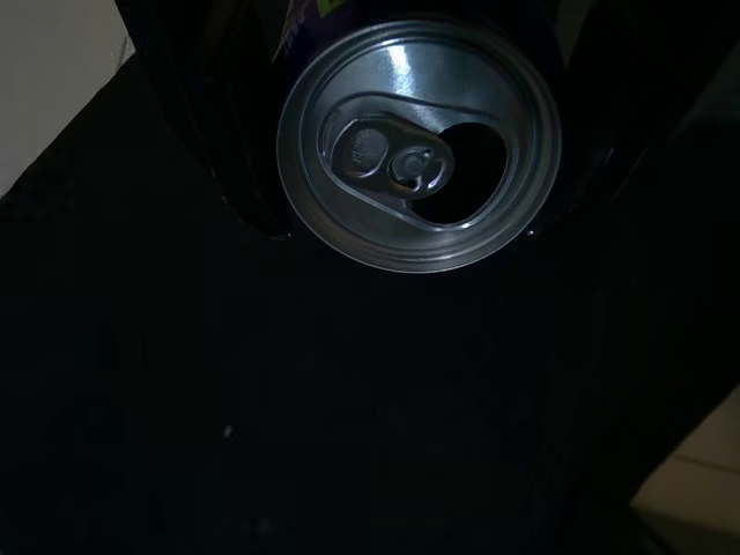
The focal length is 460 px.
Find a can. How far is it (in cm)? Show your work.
Position in the image: (420, 135)
Edge pixels: (278, 136), (561, 136)
Apparent size = 561 - 278 = 283 px
Physical size ≈ 4.8 cm
Distance = focal length * physical size / apparent size = 460 * 4.8 / 283 = 7.8 cm
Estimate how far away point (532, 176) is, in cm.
8.2
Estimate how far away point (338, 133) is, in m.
0.077
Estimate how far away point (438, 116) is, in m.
0.074
